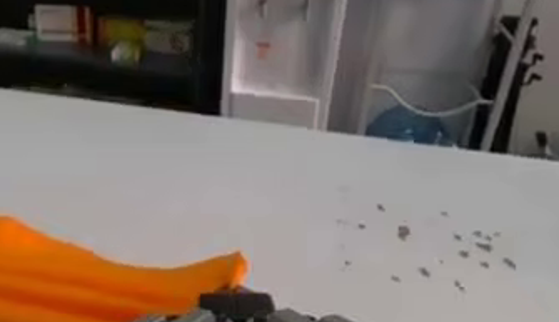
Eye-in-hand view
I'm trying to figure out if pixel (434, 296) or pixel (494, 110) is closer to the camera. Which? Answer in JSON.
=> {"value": "pixel (434, 296)"}
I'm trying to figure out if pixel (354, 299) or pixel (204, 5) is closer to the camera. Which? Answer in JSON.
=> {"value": "pixel (354, 299)"}
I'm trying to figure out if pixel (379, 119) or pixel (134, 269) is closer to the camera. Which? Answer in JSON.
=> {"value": "pixel (134, 269)"}
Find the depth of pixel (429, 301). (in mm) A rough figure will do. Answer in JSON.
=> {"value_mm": 347}
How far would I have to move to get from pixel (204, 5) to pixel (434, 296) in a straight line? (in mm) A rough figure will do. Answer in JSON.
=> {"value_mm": 1245}
